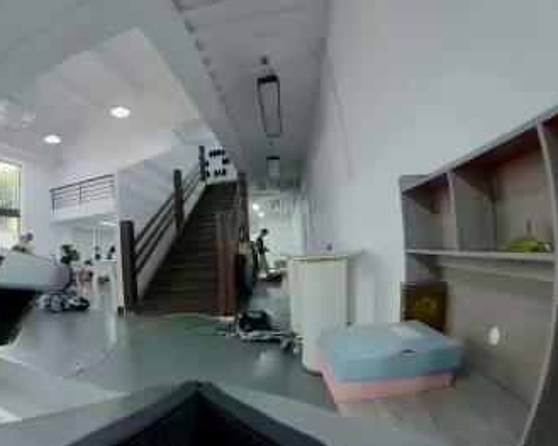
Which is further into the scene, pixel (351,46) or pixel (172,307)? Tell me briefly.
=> I'd go with pixel (172,307).
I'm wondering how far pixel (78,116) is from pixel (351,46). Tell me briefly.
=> About 4.82 metres, straight-line.
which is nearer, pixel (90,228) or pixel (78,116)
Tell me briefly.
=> Pixel (78,116), by the look of it.
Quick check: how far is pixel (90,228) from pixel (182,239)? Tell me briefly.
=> It's about 2.35 metres.
